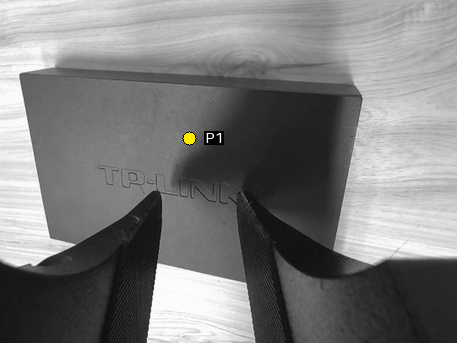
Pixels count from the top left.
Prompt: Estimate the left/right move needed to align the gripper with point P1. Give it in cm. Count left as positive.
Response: 0.5

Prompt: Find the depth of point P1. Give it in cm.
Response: 14.6

